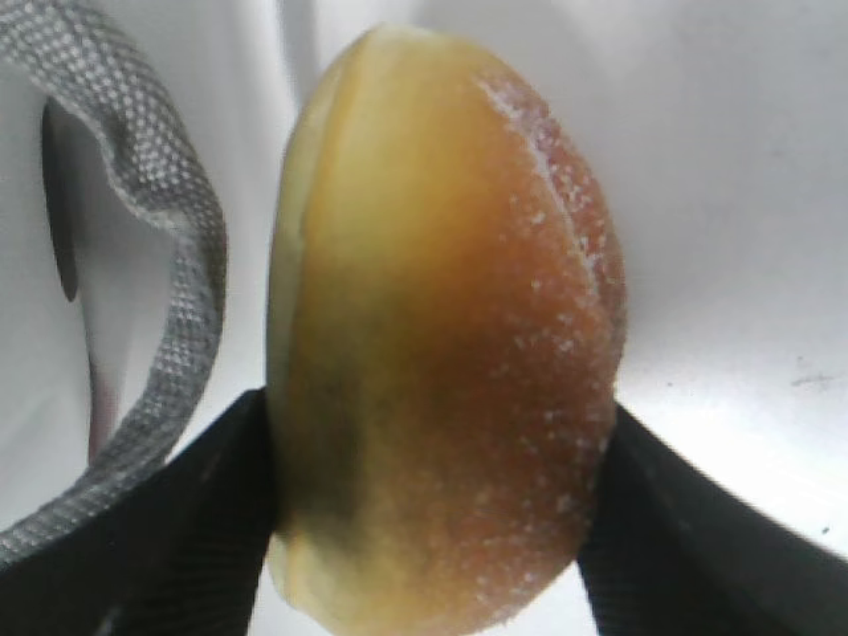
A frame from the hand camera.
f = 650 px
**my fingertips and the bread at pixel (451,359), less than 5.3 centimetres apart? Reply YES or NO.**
YES.

